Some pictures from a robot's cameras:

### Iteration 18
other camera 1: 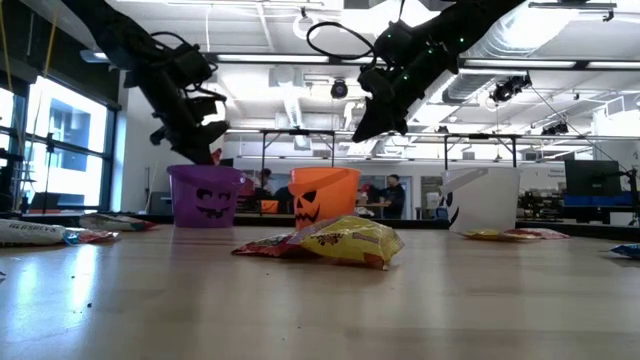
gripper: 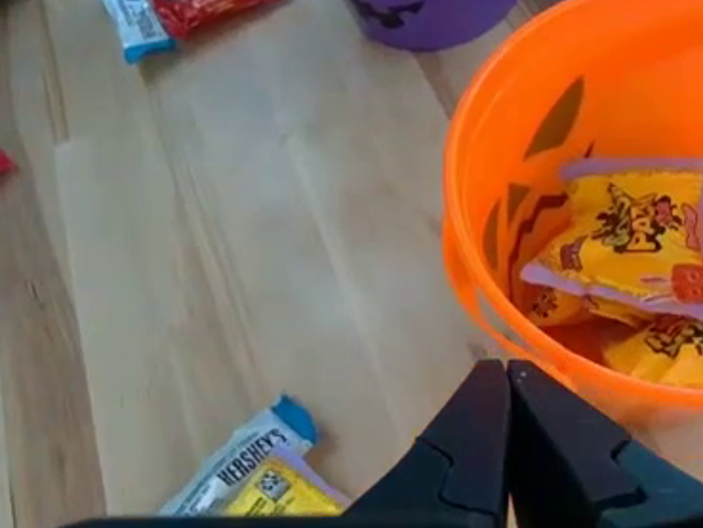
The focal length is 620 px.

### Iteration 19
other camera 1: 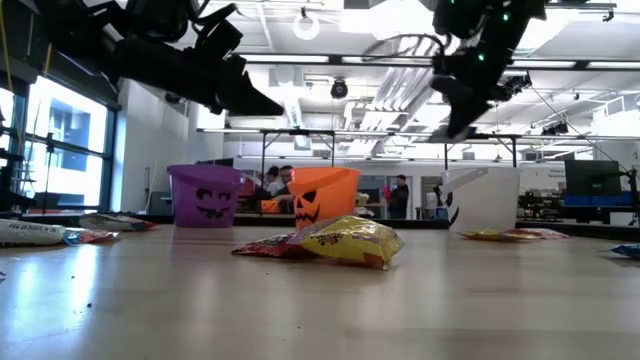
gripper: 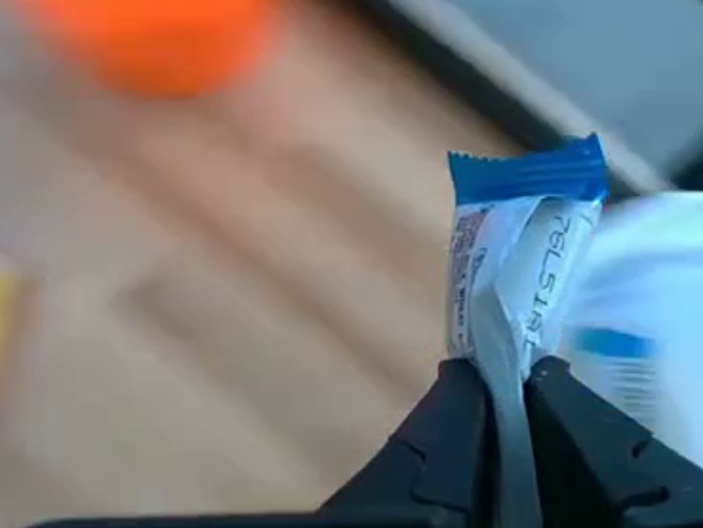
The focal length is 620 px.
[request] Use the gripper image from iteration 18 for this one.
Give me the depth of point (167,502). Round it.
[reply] Approximately 11 inches.
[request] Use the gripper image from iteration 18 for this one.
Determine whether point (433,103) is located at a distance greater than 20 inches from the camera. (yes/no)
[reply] No.
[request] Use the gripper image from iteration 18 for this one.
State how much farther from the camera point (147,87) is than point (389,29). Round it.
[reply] Approximately 2 inches.
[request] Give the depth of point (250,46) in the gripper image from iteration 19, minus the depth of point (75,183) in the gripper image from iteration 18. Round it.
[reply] -3 inches.
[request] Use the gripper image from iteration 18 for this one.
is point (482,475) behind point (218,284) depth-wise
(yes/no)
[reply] No.
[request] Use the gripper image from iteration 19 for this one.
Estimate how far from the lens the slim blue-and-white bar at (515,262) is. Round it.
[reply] Approximately 4 inches.
